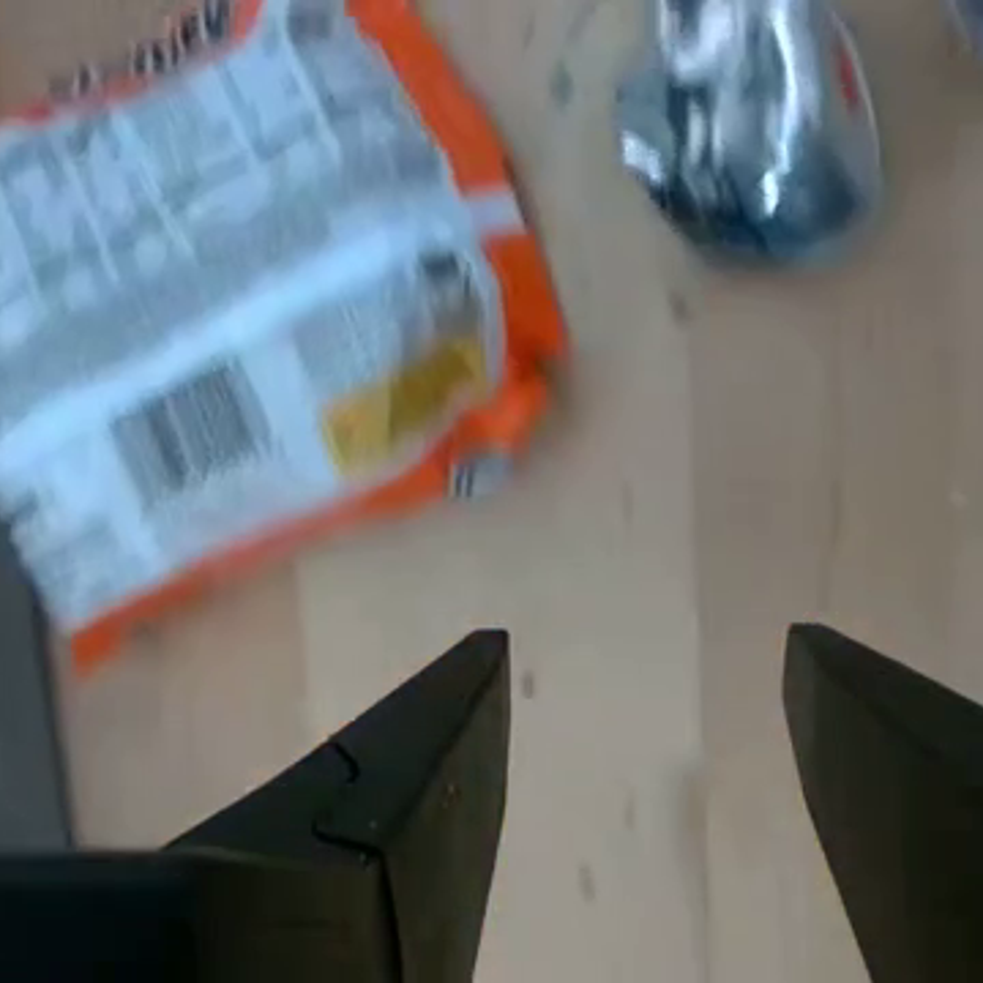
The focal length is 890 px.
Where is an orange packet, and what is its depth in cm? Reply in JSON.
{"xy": [225, 312], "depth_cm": 16.9}
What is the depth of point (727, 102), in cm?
14.8
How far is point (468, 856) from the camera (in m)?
0.08
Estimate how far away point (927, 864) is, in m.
0.07
